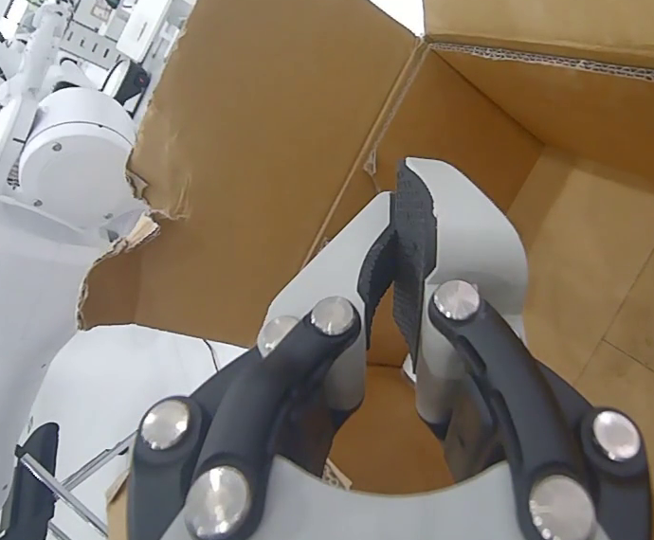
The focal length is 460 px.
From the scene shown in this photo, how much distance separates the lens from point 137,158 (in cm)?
25.1

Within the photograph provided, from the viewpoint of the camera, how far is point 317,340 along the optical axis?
87mm

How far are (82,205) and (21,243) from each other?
0.050 metres

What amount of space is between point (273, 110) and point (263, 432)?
20.9 cm

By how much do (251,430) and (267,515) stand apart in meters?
0.012

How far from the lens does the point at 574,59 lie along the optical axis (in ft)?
0.559

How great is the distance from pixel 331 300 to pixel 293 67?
7.57 inches

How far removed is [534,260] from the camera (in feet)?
1.085

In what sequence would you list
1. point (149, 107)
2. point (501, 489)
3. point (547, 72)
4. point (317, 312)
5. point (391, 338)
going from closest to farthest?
1. point (501, 489)
2. point (317, 312)
3. point (547, 72)
4. point (149, 107)
5. point (391, 338)

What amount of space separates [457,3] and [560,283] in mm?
206

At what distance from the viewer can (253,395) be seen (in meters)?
0.080

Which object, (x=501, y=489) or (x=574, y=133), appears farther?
(x=574, y=133)

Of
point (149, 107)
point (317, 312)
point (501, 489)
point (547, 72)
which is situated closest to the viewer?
point (501, 489)

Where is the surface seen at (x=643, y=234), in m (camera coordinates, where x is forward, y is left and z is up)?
(0.268, -0.205, 0.020)

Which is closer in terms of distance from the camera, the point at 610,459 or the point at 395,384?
the point at 610,459

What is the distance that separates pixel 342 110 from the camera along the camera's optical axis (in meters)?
0.261

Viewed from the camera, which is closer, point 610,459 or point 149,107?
point 610,459

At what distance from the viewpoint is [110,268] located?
0.259 metres

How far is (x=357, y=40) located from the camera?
244 millimetres

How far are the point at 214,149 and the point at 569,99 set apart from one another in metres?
0.193

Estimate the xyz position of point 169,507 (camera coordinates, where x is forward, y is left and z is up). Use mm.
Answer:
(72, 22, -33)

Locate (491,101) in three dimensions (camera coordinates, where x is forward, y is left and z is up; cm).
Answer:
(29.2, -11.1, 11.6)

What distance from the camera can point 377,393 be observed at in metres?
0.359
